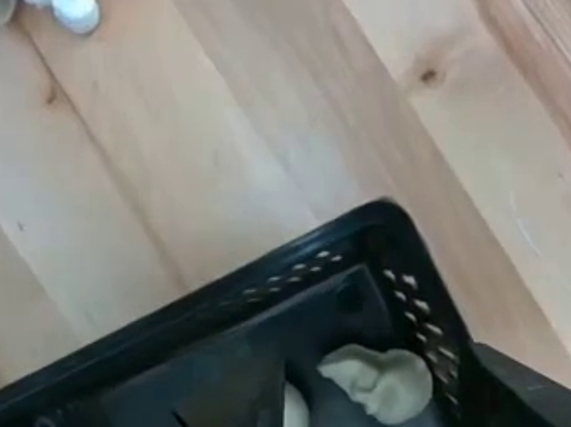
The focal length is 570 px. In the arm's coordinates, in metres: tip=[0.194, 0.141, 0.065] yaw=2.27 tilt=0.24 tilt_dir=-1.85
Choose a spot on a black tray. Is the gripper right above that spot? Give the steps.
Black tray: at (181, 318)
Going straight down, the gripper lands at: (395, 307)
Offset right in the picture ≈ -0.049 m
Offset up in the picture ≈ 0.006 m
Picture right, in the arm's axes = (cos(yaw), sin(yaw)) = (cos(2.27), sin(2.27)) = (-0.644, 0.765)
Picture up, in the arm's axes = (-sin(yaw), cos(yaw)) = (-0.765, -0.644)
Move = offset right × picture right + offset up × picture up = -0.049 × (-0.644, 0.765) + 0.006 × (-0.765, -0.644) = (0.027, -0.041) m
New position = tip + move = (0.194, 0.141) + (0.027, -0.041) = (0.221, 0.100) m
Length of the move = √(0.027² + (-0.041)²) = 0.049 m
Lined up (within 0.02 m)? 0.049 ≥ 0.02, so no
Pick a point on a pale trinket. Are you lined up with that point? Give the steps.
Pale trinket: at (379, 386)
Going straight down, the gripper lands at: (395, 307)
Offset right in the picture ≈ -0.004 m
Offset up in the picture ≈ -0.022 m
Picture right, in the arm's axes = (cos(yaw), sin(yaw)) = (cos(2.27), sin(2.27)) = (-0.644, 0.765)
Picture up, in the arm's axes = (-sin(yaw), cos(yaw)) = (-0.765, -0.644)
Move = offset right × picture right + offset up × picture up = -0.004 × (-0.644, 0.765) + (-0.022) × (-0.765, -0.644) = (0.019, 0.011) m
New position = tip + move = (0.194, 0.141) + (0.019, 0.011) = (0.213, 0.152) m
Length of the move = √(0.019² + 0.011²) = 0.022 m
Lined up (within 0.02 m)? 0.022 ≥ 0.02, so no
